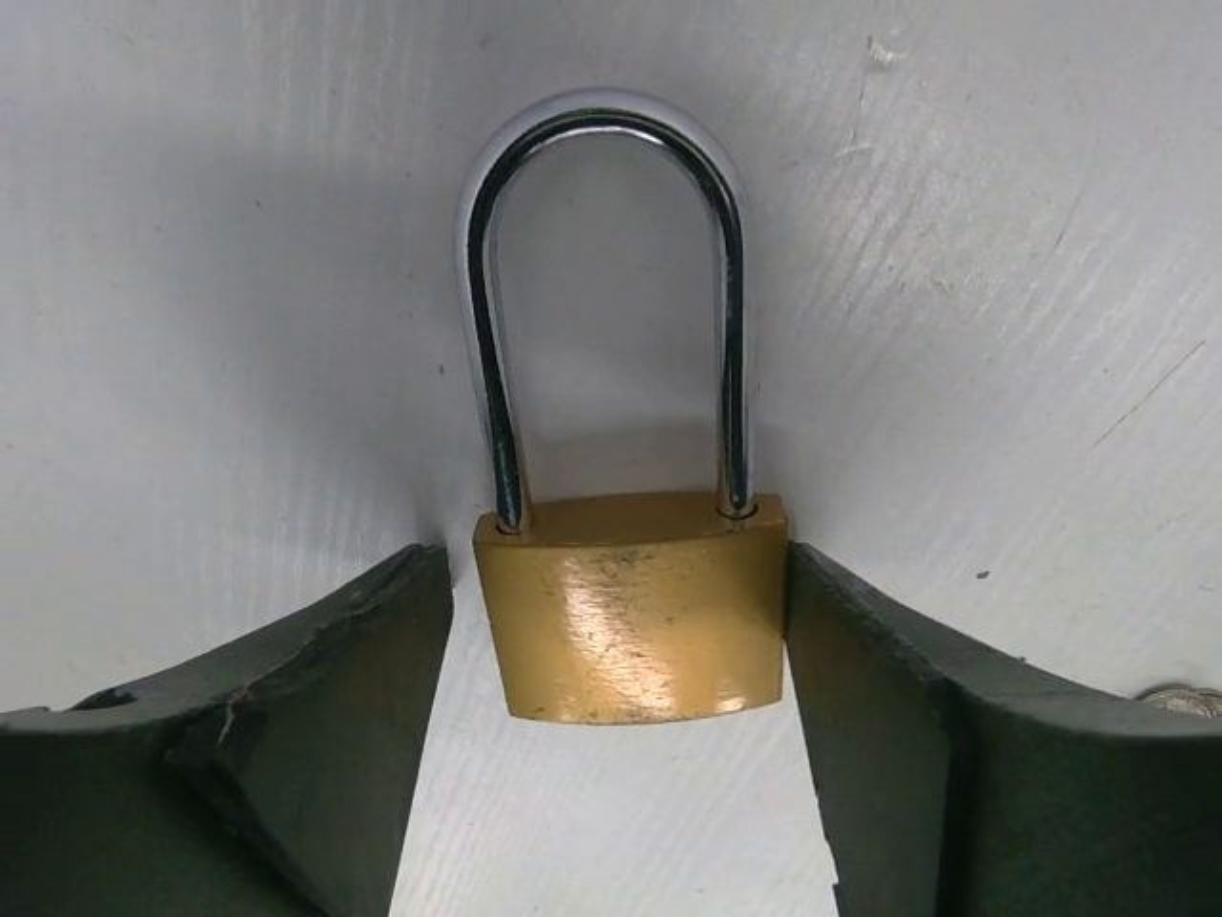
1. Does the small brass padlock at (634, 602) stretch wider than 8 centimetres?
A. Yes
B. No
B
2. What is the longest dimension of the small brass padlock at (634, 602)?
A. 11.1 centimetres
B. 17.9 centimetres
A
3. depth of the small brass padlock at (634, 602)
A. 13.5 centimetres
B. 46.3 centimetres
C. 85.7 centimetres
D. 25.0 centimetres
A
